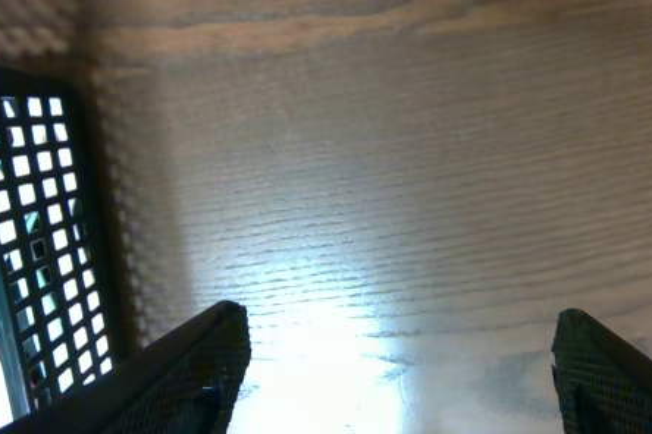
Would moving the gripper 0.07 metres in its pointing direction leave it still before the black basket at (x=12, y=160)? yes
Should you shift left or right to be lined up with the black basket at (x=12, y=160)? I'd say left.
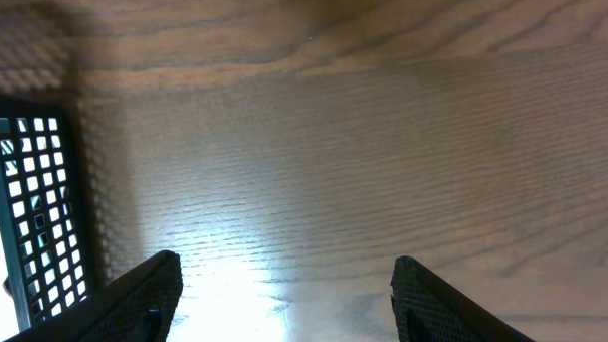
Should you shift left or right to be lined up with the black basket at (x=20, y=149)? I'd say left.
